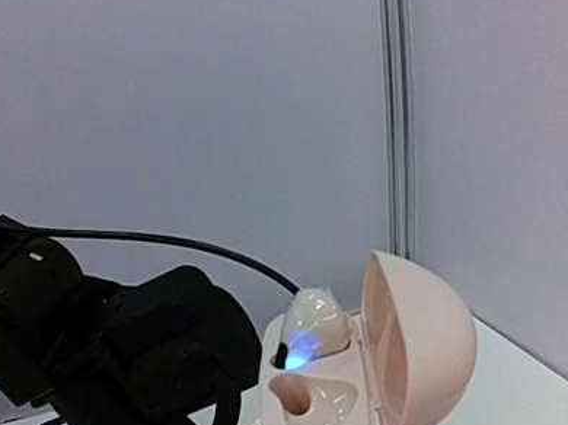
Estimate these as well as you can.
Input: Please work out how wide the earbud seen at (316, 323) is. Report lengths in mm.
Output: Roughly 13 mm.
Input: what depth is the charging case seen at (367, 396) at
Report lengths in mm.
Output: Roughly 79 mm.
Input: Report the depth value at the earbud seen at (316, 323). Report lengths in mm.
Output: Roughly 90 mm.
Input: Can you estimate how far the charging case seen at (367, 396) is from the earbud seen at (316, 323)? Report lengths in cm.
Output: Roughly 1.8 cm.
